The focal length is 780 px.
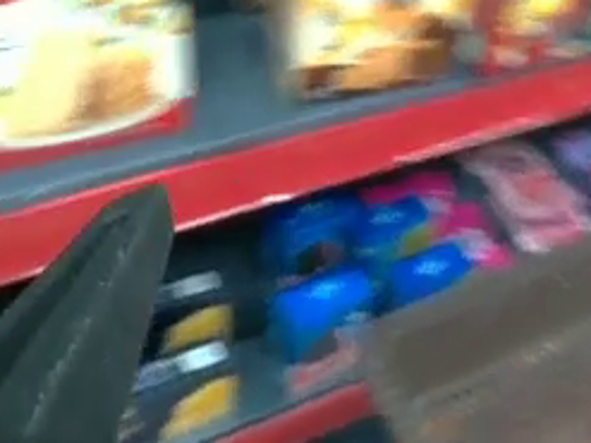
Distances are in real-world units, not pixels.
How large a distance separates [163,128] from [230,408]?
46.7 centimetres

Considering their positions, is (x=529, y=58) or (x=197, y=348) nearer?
(x=529, y=58)

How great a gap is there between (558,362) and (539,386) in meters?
0.027

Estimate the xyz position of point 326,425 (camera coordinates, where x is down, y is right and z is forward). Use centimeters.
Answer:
(23.6, 3.9, 90.8)

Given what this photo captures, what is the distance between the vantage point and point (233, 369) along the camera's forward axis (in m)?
0.845

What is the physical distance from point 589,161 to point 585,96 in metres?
0.525

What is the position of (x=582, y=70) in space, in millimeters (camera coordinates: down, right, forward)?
(-121, 229, 597)

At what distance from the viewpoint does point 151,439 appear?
86.9 centimetres

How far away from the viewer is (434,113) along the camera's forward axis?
1.833ft

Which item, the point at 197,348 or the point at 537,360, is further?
the point at 197,348

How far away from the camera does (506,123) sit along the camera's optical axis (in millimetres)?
594

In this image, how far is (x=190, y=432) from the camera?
34.76 inches

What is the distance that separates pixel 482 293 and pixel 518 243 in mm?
472

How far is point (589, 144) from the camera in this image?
1.129 metres

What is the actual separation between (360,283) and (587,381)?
35.5 cm

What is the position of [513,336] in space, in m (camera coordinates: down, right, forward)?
(0.086, 0.164, 0.567)

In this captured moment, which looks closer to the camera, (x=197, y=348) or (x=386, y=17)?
(x=386, y=17)

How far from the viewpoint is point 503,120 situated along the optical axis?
0.592 metres

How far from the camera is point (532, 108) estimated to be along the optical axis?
597 mm

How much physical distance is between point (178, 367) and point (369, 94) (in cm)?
39.1

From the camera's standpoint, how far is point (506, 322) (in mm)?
554
